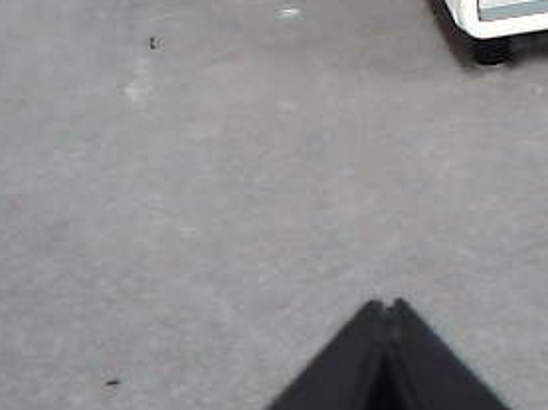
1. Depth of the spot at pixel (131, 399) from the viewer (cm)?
28.9
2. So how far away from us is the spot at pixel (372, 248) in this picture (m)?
0.326
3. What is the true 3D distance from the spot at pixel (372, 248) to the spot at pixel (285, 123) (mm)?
99
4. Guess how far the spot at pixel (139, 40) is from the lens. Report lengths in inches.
19.4
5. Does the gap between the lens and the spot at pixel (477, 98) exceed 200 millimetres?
yes
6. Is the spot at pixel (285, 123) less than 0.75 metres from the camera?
yes
